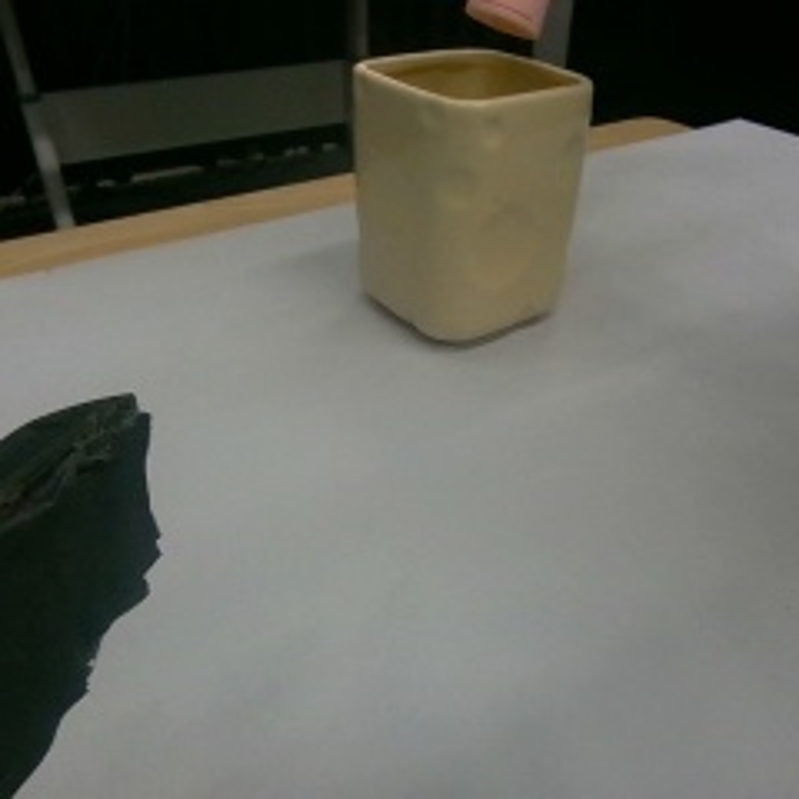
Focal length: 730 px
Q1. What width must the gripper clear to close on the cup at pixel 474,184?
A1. 10.1 centimeters.

